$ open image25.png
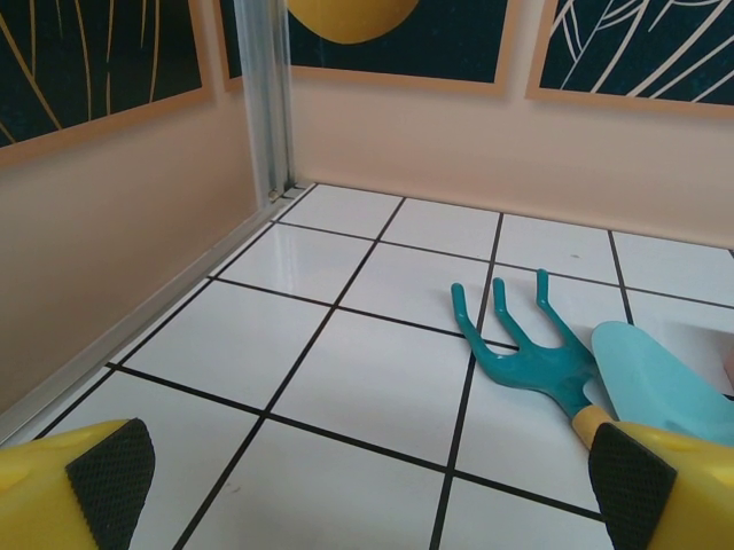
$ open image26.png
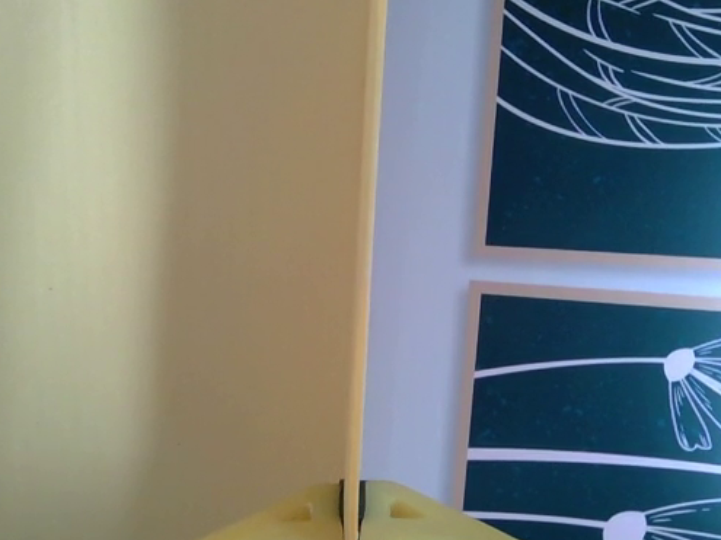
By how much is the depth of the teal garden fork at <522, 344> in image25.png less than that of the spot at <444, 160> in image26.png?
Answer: 0.249 m.
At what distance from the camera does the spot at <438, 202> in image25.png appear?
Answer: 0.470 m.
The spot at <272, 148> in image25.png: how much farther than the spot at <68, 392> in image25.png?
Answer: 0.268 m.
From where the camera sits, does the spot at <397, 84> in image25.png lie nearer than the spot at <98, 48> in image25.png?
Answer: No.
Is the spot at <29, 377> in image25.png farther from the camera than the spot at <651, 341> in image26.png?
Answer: No.
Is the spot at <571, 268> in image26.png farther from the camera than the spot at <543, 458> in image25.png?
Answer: Yes.
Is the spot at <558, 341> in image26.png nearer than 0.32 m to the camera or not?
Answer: No.
